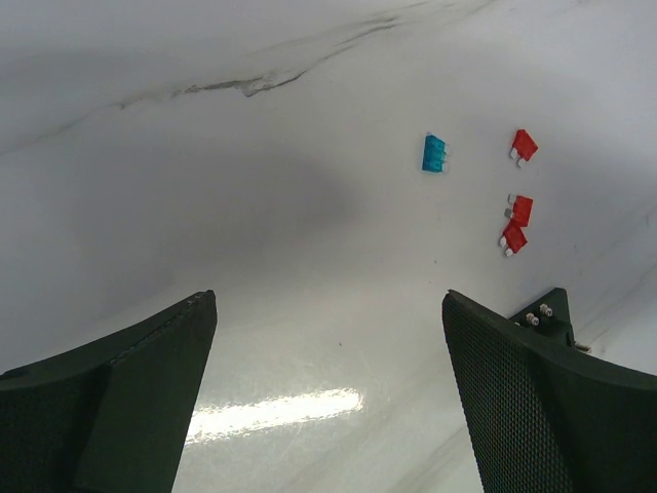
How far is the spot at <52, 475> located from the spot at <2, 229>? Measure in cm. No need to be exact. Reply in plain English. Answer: Measured point to point, the spot at <52, 475> and the spot at <2, 229> are 10 cm apart.
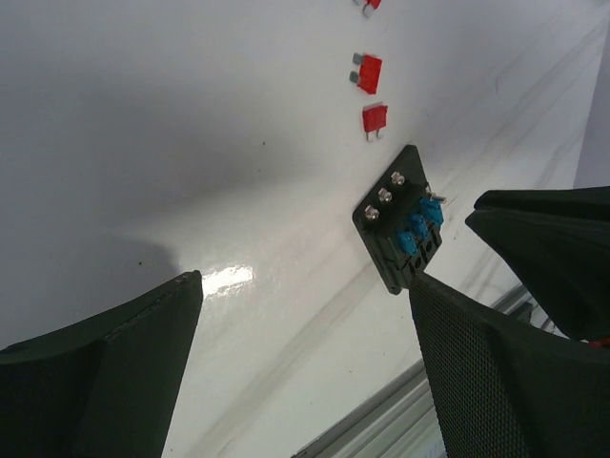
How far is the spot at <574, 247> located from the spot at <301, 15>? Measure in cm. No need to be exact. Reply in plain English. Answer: Measured point to point, the spot at <574, 247> and the spot at <301, 15> are 16 cm apart.
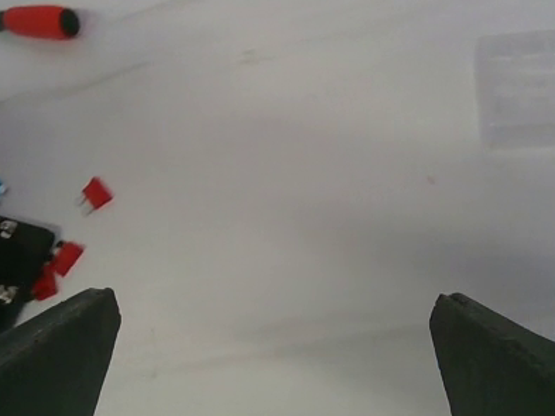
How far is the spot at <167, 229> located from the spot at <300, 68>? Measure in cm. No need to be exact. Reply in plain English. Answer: Measured point to point, the spot at <167, 229> and the spot at <300, 68> are 12 cm apart.
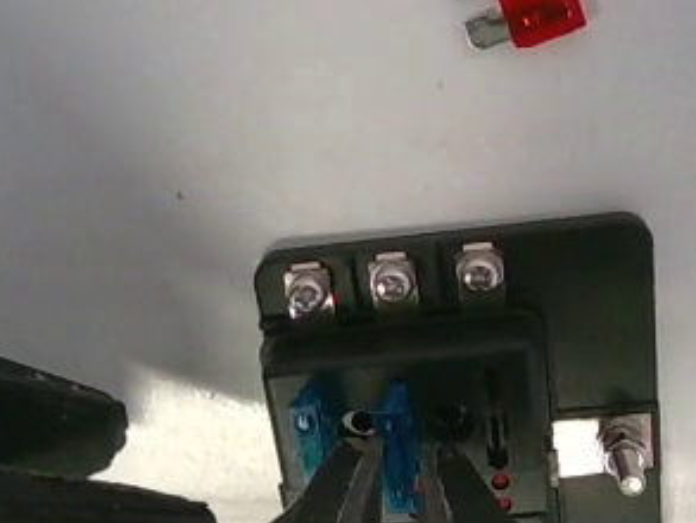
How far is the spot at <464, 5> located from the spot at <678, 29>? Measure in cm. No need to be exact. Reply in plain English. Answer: Measured point to point, the spot at <464, 5> and the spot at <678, 29> are 4 cm apart.
